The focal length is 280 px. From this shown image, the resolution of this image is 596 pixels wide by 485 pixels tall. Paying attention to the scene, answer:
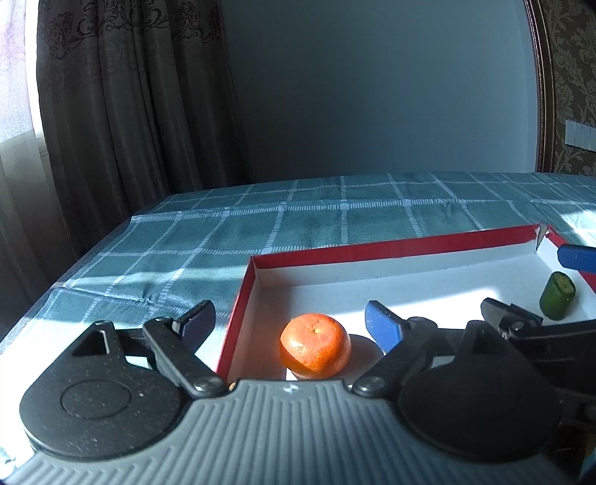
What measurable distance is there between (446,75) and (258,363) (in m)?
1.05

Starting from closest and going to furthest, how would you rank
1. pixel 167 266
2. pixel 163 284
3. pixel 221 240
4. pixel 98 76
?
1. pixel 163 284
2. pixel 167 266
3. pixel 221 240
4. pixel 98 76

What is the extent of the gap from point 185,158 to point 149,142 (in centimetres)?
14.3

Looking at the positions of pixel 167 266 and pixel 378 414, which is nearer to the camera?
pixel 378 414

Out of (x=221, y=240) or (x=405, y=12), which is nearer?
(x=221, y=240)

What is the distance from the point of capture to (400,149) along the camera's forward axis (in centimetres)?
96.8

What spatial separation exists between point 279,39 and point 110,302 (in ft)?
3.64

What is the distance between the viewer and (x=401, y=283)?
0.23 meters

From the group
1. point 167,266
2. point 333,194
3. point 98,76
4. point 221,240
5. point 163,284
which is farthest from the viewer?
point 98,76

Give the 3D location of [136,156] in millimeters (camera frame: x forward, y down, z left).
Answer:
(685, -228, 440)

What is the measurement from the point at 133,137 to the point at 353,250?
71.6 centimetres

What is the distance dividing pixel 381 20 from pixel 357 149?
53.5 cm

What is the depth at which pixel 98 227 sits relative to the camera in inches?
27.14

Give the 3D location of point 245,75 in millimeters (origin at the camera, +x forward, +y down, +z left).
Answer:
(1052, -697, 194)

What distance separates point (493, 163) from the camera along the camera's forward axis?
81.9cm

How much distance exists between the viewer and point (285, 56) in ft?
3.13

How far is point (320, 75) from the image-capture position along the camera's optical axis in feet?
3.11

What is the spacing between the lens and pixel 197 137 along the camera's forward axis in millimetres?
1009

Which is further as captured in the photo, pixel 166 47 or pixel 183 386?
pixel 166 47

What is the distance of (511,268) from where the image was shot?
212 millimetres

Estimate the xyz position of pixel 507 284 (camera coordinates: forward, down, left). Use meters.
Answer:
(0.197, 0.045, -0.202)

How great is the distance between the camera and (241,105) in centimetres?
112.7
